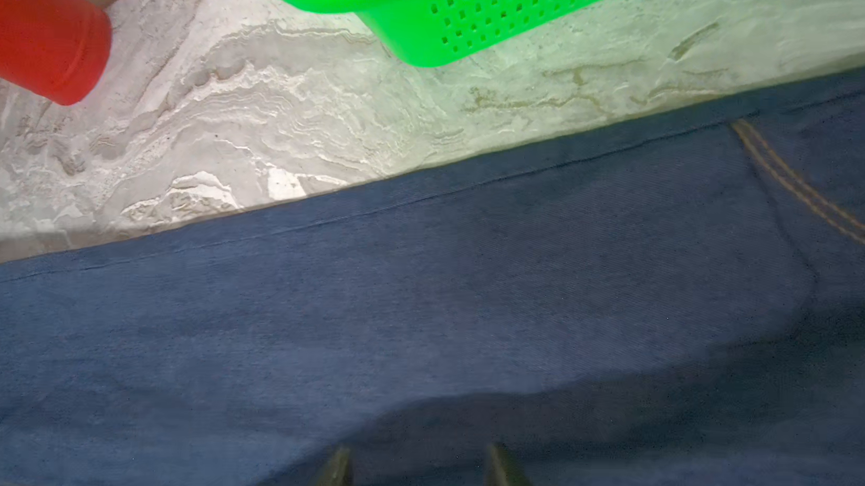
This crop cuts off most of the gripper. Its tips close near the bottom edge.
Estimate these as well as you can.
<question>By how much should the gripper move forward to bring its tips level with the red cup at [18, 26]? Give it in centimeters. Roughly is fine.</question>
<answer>The red cup at [18, 26]: 25 centimeters.</answer>
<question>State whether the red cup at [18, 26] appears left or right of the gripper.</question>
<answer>Pretty sure it's left.</answer>
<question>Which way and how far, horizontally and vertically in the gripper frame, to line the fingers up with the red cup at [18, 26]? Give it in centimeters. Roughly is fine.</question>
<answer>It's 29 centimeters left and 12 centimeters up in the gripper's frame.</answer>
